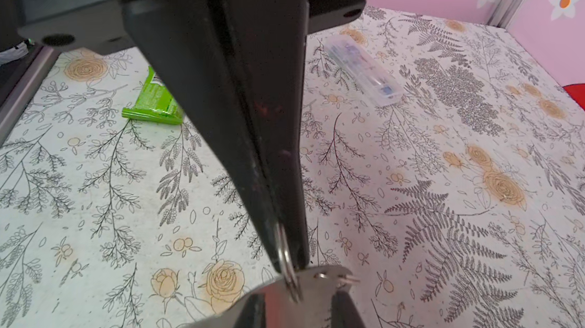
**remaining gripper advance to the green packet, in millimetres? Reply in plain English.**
238 millimeters or so.

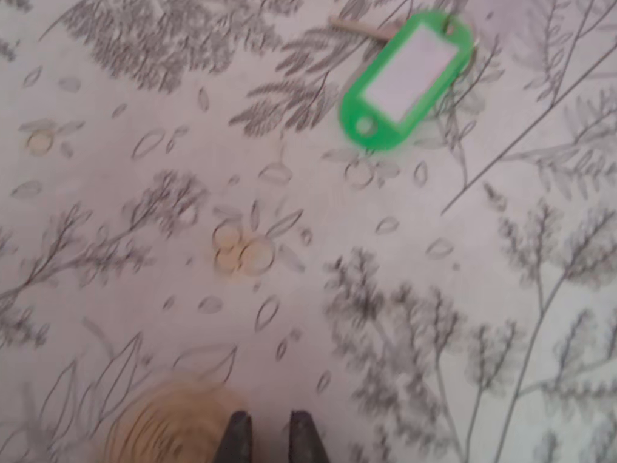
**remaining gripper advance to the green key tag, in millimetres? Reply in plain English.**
58 millimeters or so.

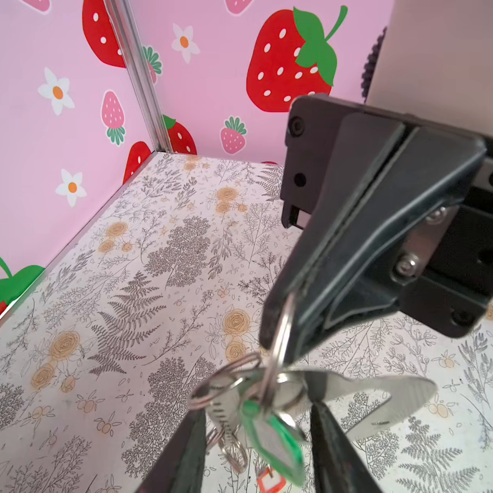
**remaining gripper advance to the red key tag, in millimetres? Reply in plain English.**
94 millimeters or so.

